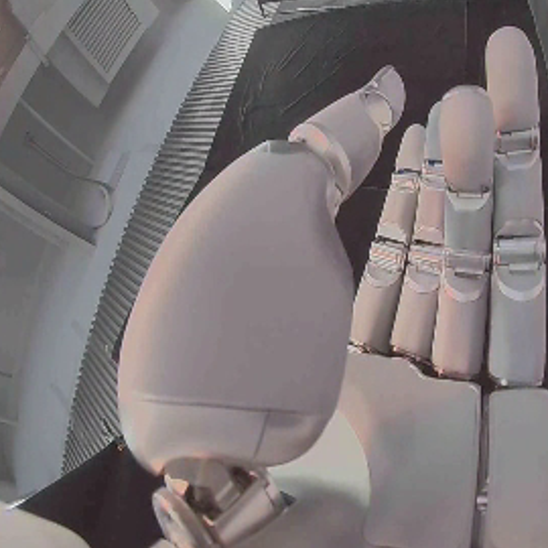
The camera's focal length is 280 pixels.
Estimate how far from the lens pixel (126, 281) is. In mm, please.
Its depth is about 1780 mm.
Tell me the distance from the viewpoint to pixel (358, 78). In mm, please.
Somewhere near 1008 mm.
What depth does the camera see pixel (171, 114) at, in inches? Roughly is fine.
Close to 78 in.
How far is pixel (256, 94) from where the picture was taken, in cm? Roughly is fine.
About 141 cm.
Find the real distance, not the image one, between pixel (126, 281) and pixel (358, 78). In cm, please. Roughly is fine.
Close to 170 cm.
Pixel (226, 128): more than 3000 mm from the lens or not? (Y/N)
N
